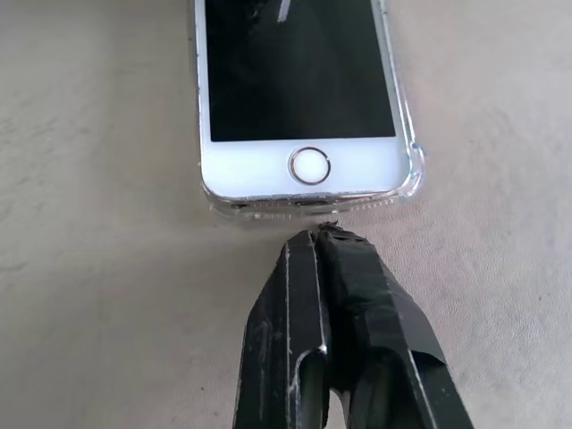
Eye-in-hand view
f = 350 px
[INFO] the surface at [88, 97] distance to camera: 0.103 m
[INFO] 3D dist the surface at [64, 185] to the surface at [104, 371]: 0.051 m
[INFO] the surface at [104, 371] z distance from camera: 0.089 m
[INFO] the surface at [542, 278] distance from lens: 0.106 m
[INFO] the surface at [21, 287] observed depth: 0.092 m
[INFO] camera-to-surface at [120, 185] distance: 0.098 m
